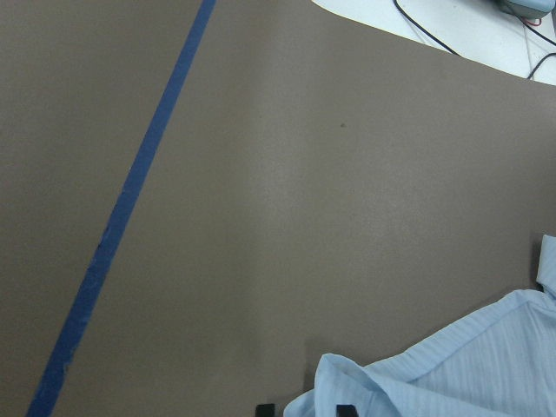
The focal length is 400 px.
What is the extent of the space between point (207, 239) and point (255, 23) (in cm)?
18.8

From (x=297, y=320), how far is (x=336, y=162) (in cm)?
11.3

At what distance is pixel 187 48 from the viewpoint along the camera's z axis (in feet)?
0.96

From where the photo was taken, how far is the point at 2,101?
0.24m

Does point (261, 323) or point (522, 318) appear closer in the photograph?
point (261, 323)

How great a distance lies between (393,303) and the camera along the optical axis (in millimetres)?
241

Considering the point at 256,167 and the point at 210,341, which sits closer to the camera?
the point at 210,341

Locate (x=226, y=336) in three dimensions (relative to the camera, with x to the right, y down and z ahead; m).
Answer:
(-0.027, 0.066, 0.211)

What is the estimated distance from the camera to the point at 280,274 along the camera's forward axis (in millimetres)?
233

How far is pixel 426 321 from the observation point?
0.791 ft

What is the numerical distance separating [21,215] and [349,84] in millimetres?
238

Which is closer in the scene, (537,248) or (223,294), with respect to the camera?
(223,294)

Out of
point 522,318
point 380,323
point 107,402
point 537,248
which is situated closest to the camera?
point 107,402

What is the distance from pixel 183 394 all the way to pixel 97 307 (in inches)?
2.41

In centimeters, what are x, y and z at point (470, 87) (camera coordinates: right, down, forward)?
(16.4, -10.6, 34.6)

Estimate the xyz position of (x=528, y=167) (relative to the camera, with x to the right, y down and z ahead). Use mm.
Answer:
(198, -35, 319)

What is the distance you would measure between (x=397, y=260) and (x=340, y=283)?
43 millimetres

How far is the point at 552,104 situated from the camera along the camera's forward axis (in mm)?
362

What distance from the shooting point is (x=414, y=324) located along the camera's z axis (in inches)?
9.38

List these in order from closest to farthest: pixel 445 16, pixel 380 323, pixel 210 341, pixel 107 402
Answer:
pixel 107 402
pixel 210 341
pixel 380 323
pixel 445 16

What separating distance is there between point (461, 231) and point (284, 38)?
19.7 centimetres

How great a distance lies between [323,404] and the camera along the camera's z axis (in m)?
0.20

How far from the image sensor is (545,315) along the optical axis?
0.849 feet
